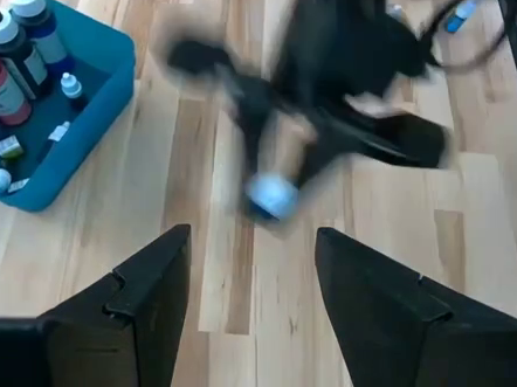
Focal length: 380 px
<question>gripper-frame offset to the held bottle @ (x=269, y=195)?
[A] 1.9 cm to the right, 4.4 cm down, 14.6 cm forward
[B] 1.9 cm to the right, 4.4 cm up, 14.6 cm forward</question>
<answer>[A] 1.9 cm to the right, 4.4 cm down, 14.6 cm forward</answer>
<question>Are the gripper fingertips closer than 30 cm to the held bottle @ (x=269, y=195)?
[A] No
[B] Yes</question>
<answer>[B] Yes</answer>
